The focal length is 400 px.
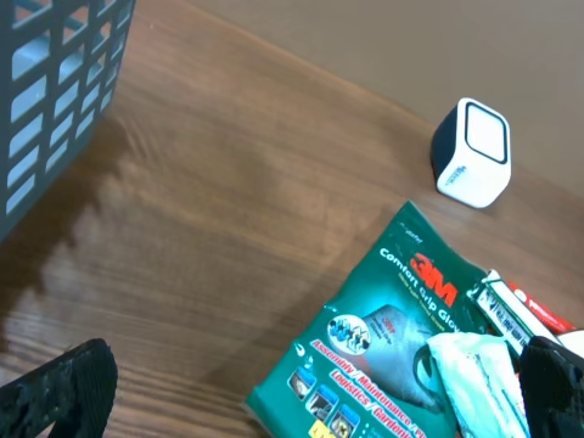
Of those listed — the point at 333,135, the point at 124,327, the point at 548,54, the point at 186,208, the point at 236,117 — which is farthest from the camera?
the point at 548,54

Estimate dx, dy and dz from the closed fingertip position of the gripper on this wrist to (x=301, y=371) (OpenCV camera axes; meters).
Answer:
(0.000, 0.062, 0.154)

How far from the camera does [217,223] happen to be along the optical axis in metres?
0.34

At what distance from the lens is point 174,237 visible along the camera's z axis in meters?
0.32

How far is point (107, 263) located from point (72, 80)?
0.12m

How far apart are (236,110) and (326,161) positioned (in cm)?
11.8

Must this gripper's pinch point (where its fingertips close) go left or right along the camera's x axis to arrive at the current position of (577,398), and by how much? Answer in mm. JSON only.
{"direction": "right", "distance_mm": 48}

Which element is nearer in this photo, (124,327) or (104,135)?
(124,327)

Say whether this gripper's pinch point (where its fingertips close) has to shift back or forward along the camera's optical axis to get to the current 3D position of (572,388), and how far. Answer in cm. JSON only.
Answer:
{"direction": "back", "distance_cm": 2.4}

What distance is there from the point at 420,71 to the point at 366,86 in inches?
3.38

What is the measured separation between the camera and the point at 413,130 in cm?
60.5

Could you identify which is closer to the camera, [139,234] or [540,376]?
[540,376]

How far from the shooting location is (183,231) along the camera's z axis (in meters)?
0.32

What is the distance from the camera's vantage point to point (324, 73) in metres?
0.61

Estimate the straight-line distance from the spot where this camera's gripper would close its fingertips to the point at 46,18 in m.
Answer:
0.17

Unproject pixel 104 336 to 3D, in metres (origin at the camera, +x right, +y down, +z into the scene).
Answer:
(-0.115, 0.072, 0.249)

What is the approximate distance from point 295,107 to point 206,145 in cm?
16.0

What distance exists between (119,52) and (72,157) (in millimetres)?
88

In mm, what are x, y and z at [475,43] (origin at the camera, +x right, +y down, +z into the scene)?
(267, -257, 556)

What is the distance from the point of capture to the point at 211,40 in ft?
1.75

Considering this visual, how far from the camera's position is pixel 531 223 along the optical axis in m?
0.56

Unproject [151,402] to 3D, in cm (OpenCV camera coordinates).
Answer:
(-8.2, 10.7, 23.5)

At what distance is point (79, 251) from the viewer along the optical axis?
278 mm

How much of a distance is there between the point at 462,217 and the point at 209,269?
34.4 cm

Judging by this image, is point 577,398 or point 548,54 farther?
point 548,54

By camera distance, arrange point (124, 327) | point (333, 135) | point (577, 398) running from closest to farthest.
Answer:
point (577, 398), point (124, 327), point (333, 135)

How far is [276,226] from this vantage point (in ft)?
1.19
